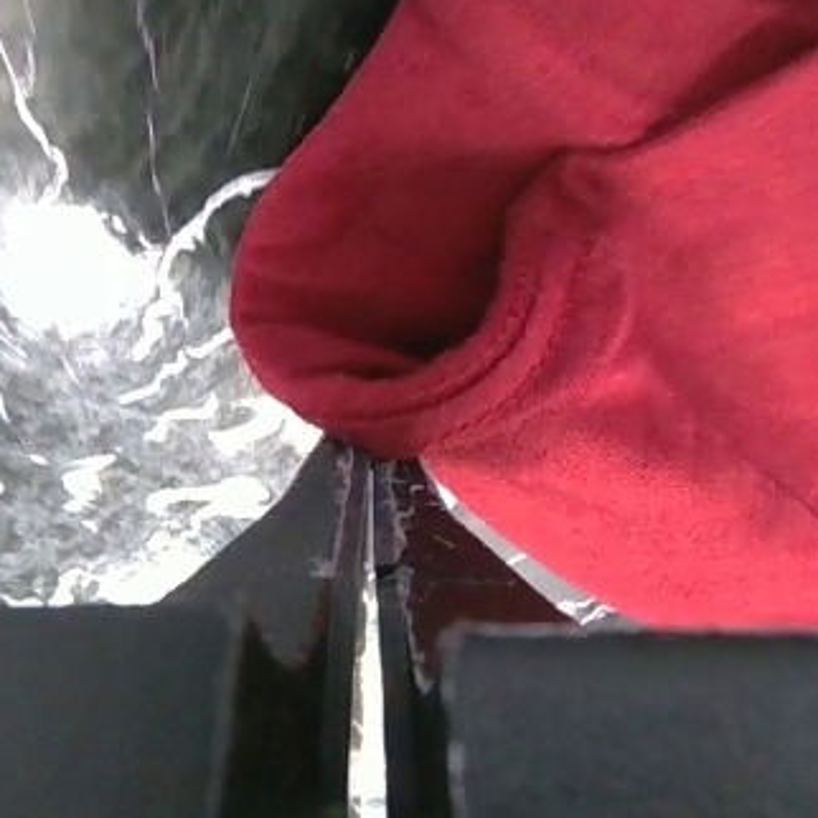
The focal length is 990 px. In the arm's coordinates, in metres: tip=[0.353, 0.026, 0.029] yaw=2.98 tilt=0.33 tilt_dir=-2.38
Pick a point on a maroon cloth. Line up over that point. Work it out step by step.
Maroon cloth: at (743, 209)
Spot straight below the gripper: (358, 399)
Gap right in the image ≈ 0.057 m
Gap up in the image ≈ 0.033 m
Image right, in the arm's axes = (cos(yaw), sin(yaw)) = (cos(2.98), sin(2.98)) = (-0.987, 0.161)
Image up, in the arm's axes = (-sin(yaw), cos(yaw)) = (-0.161, -0.987)
Move = gap right × image right + gap up × image up = 0.057 × (-0.987, 0.161) + 0.033 × (-0.161, -0.987) = (-0.062, -0.023) m
Goal = tip + move = (0.353, 0.026) + (-0.062, -0.023) = (0.291, 0.003) m
Distance to move = √((-0.062)² + (-0.023)²) = 0.066 m
Already lined up (within 0.02 m)? 0.066 ≥ 0.02, so no
